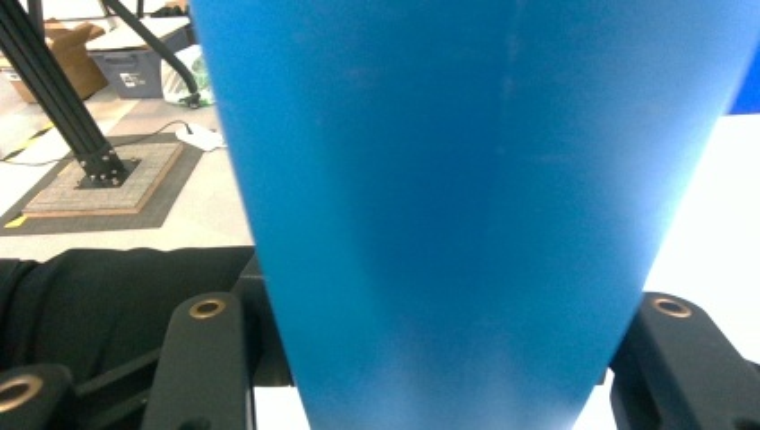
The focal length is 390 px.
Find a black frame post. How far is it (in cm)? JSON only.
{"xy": [61, 99], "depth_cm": 139.3}
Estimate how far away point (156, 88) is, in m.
2.124
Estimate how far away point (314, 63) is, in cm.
3.7
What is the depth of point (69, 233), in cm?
140.3
